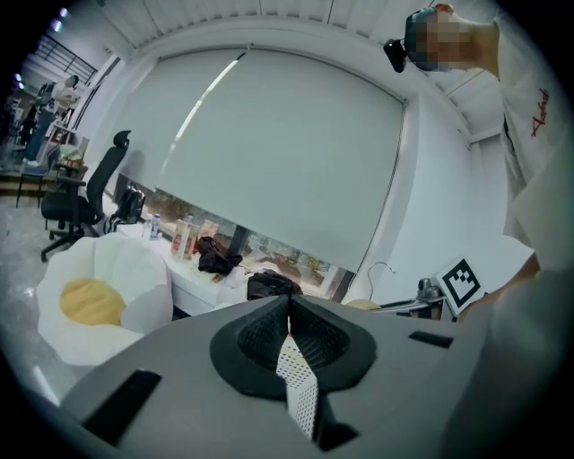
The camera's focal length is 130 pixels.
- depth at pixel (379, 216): 0.91m
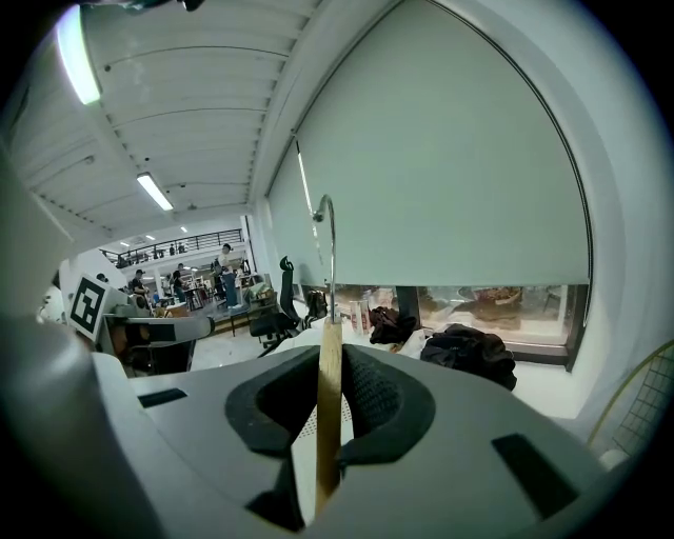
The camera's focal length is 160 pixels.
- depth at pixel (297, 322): 1.86m
